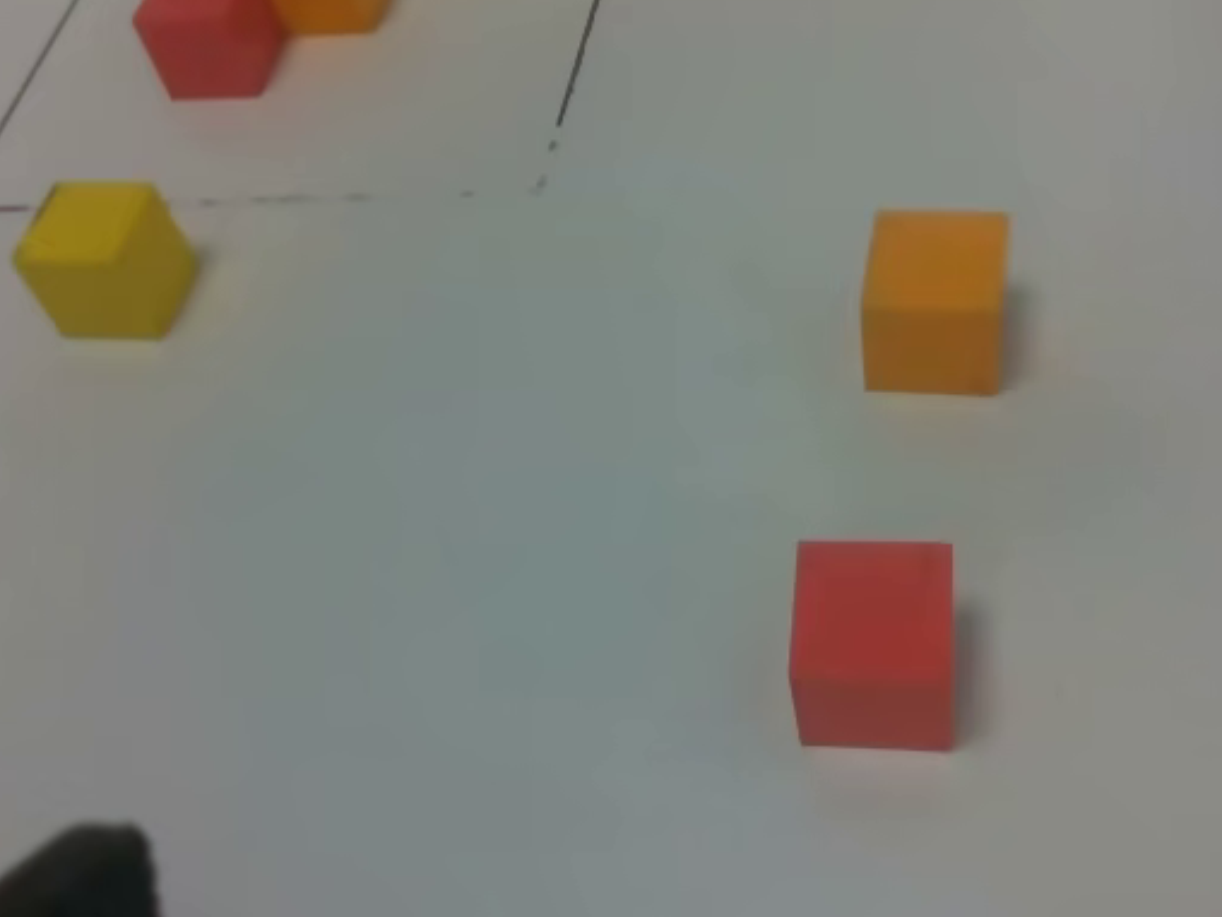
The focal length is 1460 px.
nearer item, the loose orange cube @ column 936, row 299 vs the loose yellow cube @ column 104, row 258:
The loose orange cube.
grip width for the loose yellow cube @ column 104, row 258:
0.061 m.
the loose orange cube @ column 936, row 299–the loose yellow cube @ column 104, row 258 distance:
0.278 m.
